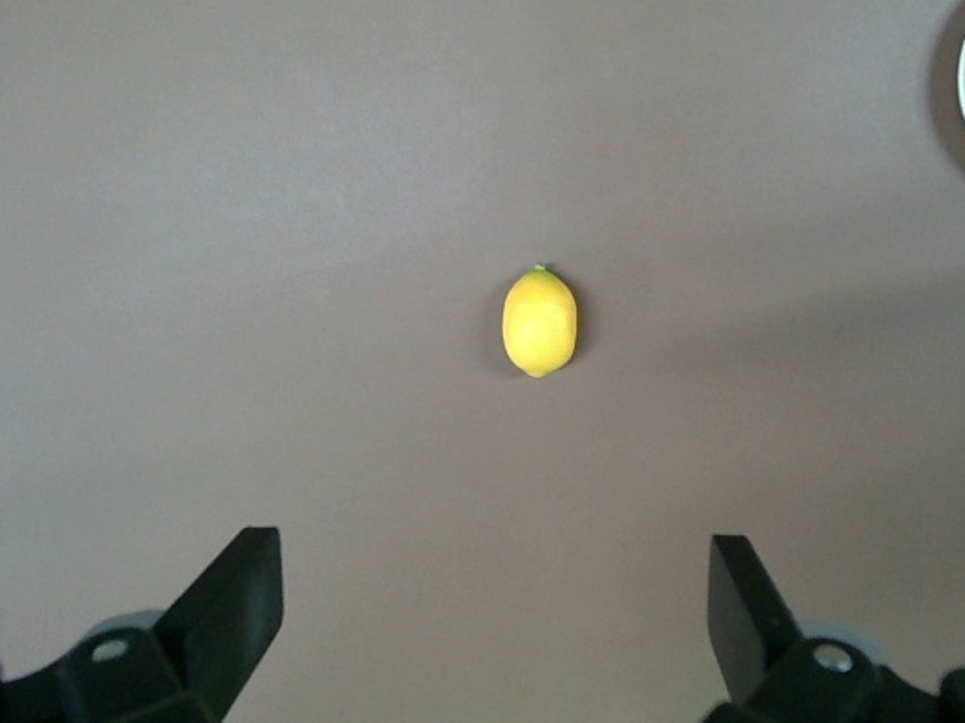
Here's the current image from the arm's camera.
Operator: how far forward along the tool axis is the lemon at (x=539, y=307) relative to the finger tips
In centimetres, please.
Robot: 42.2
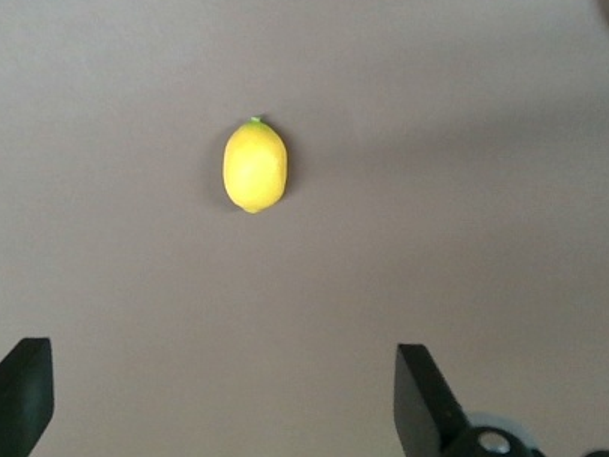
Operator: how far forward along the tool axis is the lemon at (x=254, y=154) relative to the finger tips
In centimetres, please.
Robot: 38.1
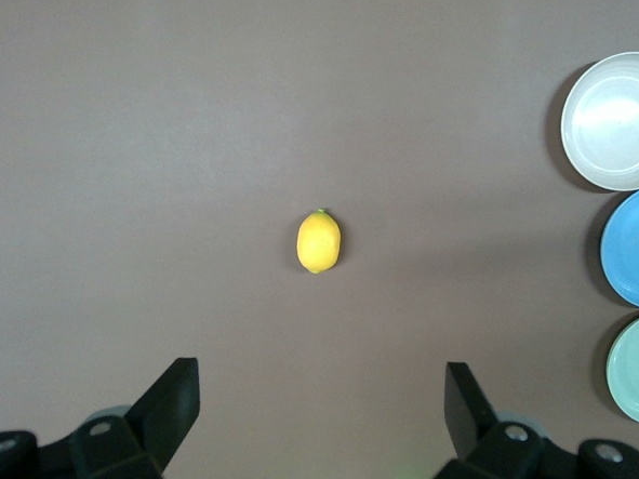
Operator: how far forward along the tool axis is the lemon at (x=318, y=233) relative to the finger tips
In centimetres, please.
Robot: 42.1
